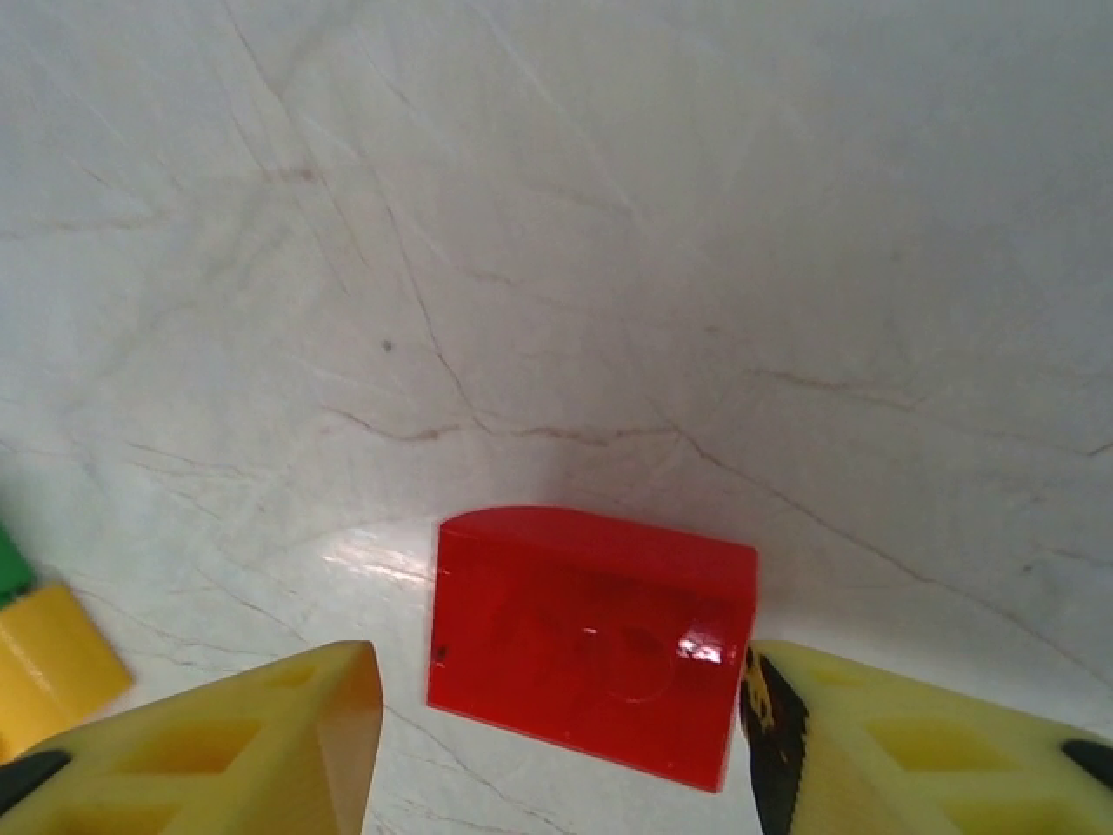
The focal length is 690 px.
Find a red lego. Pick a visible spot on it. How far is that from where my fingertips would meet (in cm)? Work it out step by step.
Where the fingertips would meet: at (559, 677), depth: about 9.3 cm
Red lego: at (592, 644), depth: about 10.1 cm
Forward = object depth - fingertip depth = 10.1 - 9.3 = 0.8 cm
Right of the fingertips: about 0.5 cm
Down from the fingertips: about -0.2 cm
Total distance = sqrt(forward^2 + right^2 + down^2) = sqrt(0.8^2 + 0.5^2 + (-0.2)^2) = 1.0 cm
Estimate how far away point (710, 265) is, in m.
0.11
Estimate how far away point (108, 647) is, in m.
0.17
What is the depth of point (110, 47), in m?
0.14
